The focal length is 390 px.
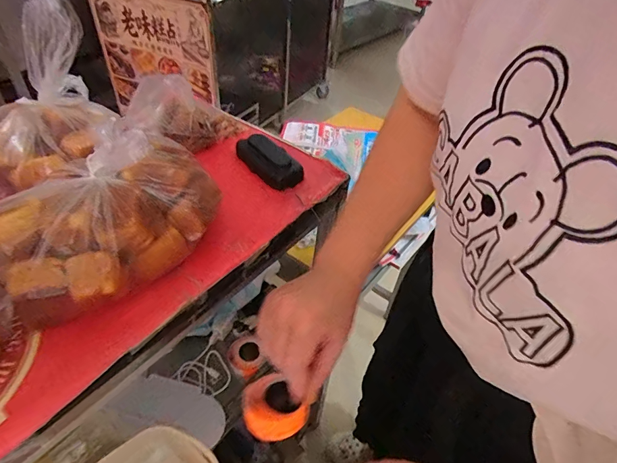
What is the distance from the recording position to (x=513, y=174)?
236mm

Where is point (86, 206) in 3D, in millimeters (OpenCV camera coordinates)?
(-189, -22, 332)

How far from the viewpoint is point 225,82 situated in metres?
2.50

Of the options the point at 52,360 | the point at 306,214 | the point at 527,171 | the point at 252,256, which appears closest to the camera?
the point at 527,171

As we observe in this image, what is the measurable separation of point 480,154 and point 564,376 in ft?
0.48

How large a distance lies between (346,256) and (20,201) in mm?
291

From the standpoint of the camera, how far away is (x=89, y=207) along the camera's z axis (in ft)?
1.08

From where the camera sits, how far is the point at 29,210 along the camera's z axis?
1.075ft

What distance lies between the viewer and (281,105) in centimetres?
243.7

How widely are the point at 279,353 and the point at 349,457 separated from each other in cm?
92.0

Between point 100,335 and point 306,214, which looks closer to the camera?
point 100,335

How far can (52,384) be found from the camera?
297 millimetres

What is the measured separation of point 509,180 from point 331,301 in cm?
18.2

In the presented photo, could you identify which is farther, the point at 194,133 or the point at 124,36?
the point at 124,36

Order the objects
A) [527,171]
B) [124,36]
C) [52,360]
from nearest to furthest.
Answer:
[527,171] < [52,360] < [124,36]

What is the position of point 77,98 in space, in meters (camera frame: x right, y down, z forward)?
(-0.270, -0.155, 0.456)

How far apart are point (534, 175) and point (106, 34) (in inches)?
87.66

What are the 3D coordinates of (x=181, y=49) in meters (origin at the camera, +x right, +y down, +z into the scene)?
(-0.563, -0.809, 1.735)

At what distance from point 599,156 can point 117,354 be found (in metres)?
0.35

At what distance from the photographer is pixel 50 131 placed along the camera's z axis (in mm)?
430

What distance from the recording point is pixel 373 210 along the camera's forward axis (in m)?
0.39

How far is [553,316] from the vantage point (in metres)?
0.22
